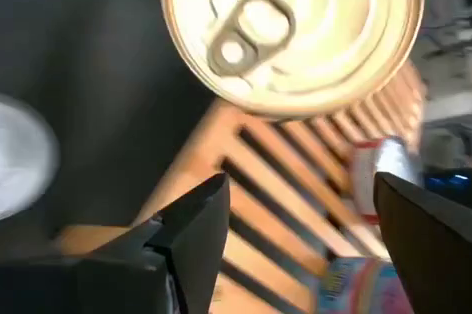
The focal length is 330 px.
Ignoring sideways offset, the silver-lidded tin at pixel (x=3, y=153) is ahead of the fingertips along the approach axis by 0.101 meters.
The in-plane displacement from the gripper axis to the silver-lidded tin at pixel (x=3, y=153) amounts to 0.187 meters to the left and 0.032 meters down.
